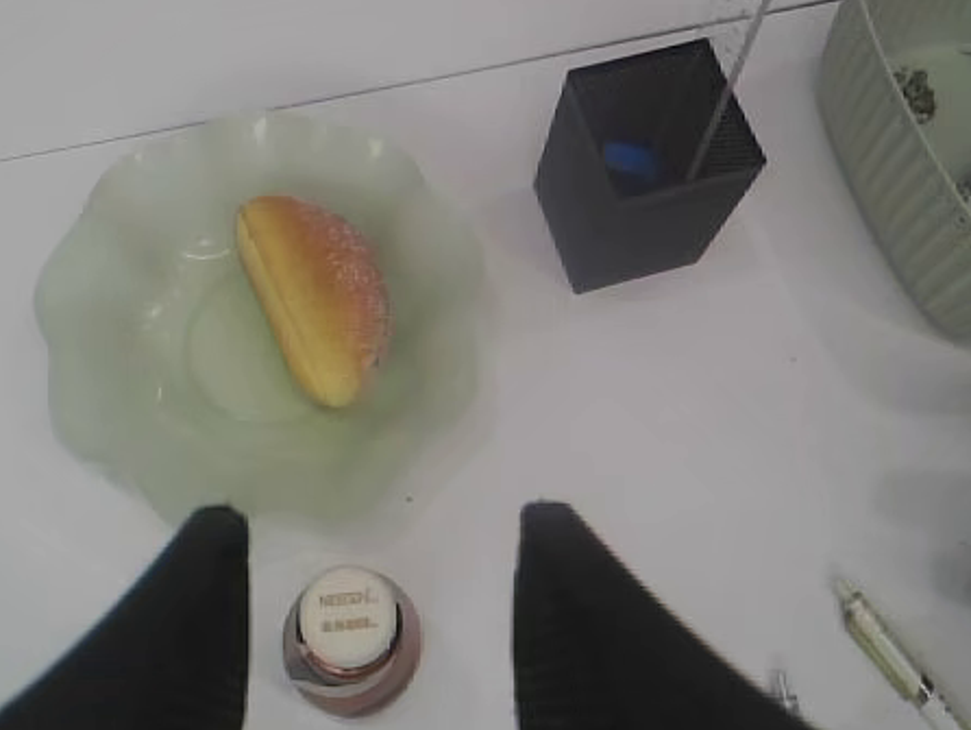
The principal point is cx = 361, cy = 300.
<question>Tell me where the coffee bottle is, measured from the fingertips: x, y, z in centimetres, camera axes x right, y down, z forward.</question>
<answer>-0.6, 7.6, 22.9</answer>
